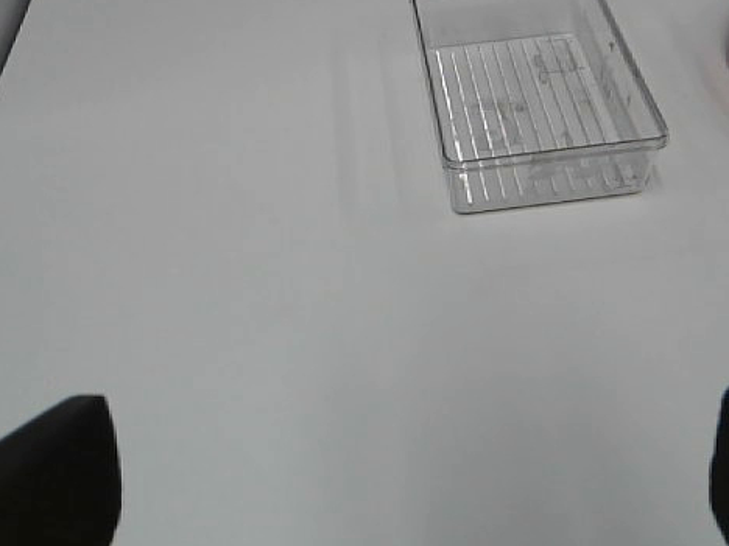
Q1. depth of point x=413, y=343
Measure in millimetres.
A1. 423 millimetres

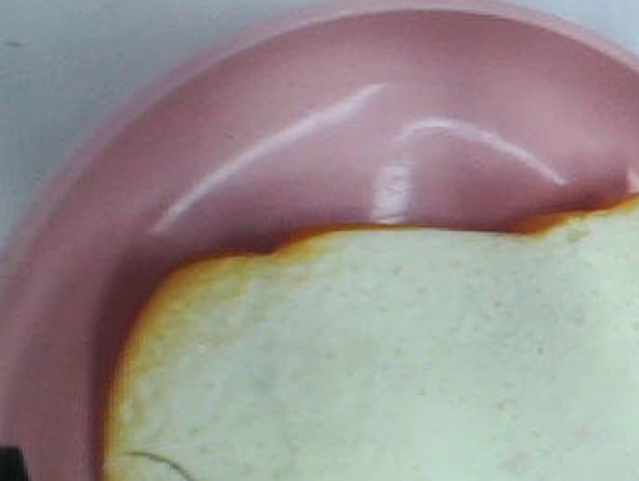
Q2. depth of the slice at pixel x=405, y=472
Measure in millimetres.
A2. 181 millimetres

